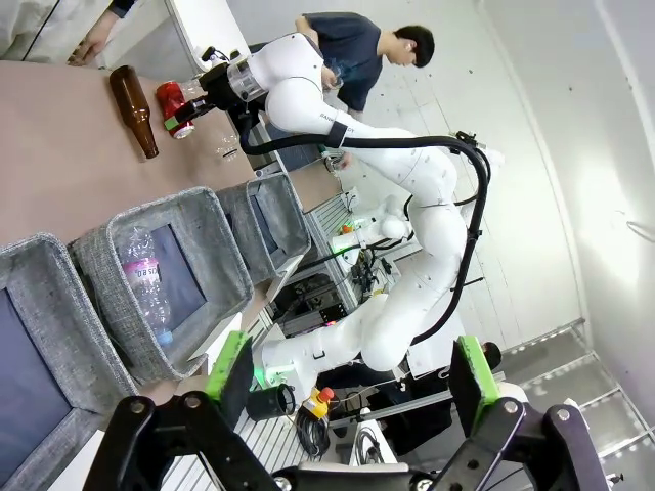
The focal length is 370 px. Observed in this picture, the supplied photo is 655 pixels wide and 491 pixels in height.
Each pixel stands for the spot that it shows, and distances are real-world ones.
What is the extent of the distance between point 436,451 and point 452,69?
10.473 feet

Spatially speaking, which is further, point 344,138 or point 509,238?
point 509,238

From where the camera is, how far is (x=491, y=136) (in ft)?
9.586

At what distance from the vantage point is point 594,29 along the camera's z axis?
163.5cm

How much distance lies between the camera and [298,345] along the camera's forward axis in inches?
38.89

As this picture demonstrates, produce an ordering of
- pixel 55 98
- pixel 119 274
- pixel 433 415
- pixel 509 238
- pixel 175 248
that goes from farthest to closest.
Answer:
pixel 509 238
pixel 433 415
pixel 175 248
pixel 55 98
pixel 119 274

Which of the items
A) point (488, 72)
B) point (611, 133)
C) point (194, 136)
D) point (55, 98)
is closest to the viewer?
point (55, 98)

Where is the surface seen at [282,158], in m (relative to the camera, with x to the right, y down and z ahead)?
(-0.228, -0.476, 1.854)

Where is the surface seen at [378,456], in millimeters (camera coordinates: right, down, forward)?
(181, 737, 1184)

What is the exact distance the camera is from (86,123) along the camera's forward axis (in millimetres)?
503

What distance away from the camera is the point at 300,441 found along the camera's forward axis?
1020 millimetres

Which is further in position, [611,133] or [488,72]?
[488,72]

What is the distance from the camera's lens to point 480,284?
10.605 ft

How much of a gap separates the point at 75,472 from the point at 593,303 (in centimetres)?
373.5

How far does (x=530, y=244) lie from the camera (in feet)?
10.111

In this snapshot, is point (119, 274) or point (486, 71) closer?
point (119, 274)

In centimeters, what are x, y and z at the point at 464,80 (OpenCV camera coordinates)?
(118.3, -148.0, 283.9)

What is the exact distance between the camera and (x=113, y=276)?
38.1 cm

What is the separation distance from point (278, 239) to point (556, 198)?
9.705 ft

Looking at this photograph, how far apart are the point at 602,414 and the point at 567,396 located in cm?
39.9

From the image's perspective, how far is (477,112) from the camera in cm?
289.1

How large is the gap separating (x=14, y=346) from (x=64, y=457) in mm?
133

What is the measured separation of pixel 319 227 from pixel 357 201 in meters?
1.012
